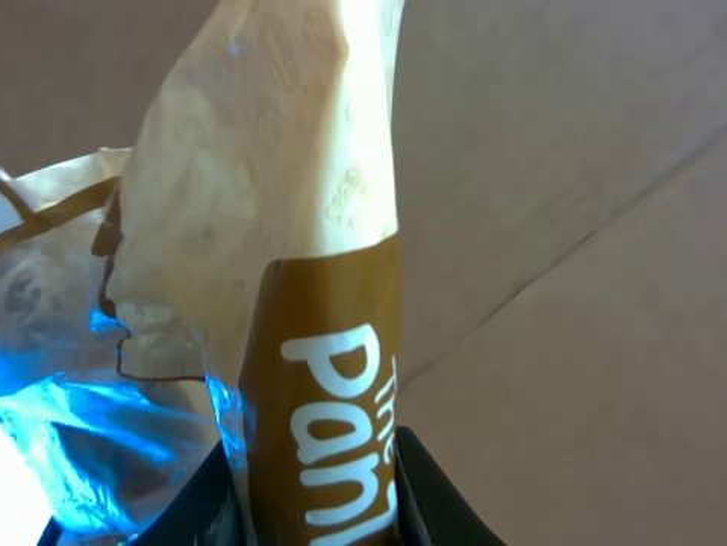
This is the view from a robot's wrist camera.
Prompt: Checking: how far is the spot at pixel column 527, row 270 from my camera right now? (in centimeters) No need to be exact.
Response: It's about 20 centimeters away.

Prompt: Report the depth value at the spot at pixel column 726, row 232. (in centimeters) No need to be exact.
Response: The spot at pixel column 726, row 232 sits about 19 centimeters away.

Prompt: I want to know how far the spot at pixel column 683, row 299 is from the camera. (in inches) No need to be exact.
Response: Somewhere near 8 inches.

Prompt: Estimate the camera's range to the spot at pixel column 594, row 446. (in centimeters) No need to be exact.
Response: It's about 23 centimeters away.

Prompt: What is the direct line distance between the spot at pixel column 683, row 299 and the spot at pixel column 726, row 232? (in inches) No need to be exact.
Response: That's roughly 1 inch.

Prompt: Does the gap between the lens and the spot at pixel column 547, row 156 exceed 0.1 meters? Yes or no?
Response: Yes.

